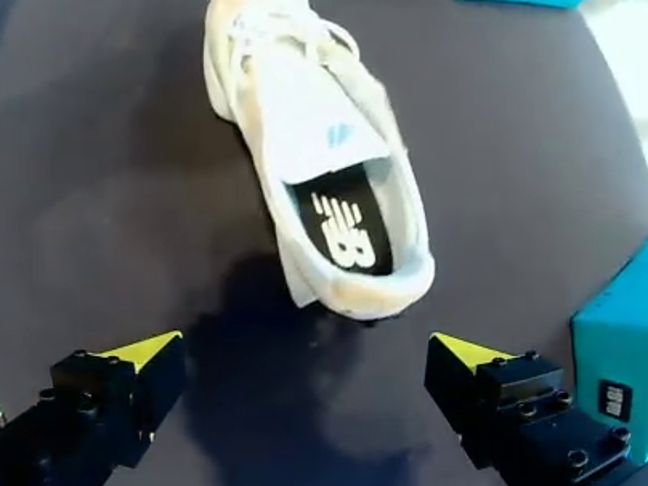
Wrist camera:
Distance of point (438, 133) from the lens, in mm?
292 millimetres

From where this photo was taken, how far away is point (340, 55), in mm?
186 millimetres

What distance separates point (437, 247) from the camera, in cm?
28.7 centimetres

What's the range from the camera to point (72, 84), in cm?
23.3 centimetres

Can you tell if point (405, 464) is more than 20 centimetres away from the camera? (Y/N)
Y

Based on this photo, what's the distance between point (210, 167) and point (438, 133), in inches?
8.1 inches

